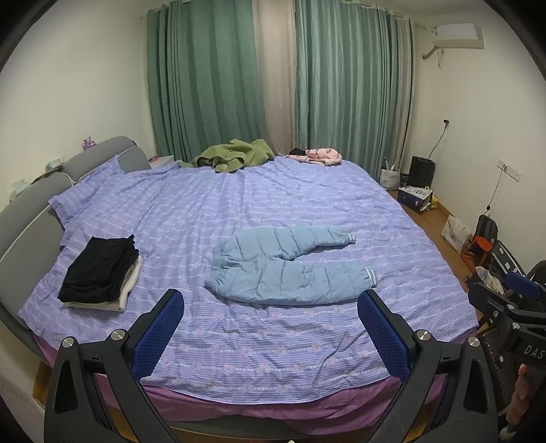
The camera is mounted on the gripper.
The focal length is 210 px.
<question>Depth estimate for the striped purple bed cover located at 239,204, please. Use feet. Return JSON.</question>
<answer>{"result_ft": 3.2}</answer>
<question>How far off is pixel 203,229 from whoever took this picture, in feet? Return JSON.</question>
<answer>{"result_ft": 2.8}</answer>
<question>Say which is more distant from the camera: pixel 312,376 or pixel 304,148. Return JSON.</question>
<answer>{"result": "pixel 304,148"}</answer>
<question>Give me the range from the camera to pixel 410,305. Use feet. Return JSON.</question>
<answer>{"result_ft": 1.7}</answer>
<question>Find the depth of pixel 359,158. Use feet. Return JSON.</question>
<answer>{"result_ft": 7.9}</answer>
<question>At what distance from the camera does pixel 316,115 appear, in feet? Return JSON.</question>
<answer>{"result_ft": 6.8}</answer>
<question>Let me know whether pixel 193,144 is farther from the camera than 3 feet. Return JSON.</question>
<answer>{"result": true}</answer>
